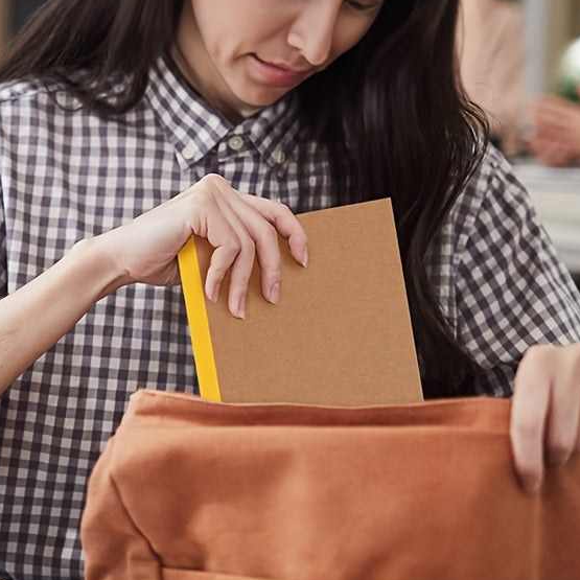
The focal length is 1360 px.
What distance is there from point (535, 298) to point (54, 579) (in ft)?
1.64

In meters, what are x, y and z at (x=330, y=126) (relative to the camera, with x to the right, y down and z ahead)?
(0.04, -0.16, 1.33)

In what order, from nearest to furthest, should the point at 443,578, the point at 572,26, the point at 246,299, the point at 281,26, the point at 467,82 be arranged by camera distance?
the point at 443,578, the point at 246,299, the point at 281,26, the point at 467,82, the point at 572,26

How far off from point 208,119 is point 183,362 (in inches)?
8.9

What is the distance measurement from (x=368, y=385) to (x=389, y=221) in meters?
0.11

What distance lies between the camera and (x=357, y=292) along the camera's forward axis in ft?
3.10

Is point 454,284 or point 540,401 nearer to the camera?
point 540,401

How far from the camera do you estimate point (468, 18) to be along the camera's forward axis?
4050 millimetres

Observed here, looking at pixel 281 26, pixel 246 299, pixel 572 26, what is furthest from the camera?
pixel 572 26

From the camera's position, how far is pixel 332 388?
36.3 inches

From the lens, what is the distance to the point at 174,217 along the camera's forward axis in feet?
3.14

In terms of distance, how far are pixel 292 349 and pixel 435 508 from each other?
21cm

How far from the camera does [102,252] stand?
1.00 metres

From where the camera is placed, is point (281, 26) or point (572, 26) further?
point (572, 26)

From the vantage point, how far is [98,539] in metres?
0.78

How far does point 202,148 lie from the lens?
1250 mm

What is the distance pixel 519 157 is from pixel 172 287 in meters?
2.48

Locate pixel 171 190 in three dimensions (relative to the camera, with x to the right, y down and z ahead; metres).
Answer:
(-0.11, -0.09, 1.24)

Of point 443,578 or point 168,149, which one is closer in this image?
point 443,578

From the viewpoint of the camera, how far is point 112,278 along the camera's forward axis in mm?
1004

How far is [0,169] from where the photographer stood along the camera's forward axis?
1.17 meters

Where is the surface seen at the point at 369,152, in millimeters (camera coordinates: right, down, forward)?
(76, -132, 1300)

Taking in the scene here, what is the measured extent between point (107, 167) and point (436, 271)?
12.4 inches
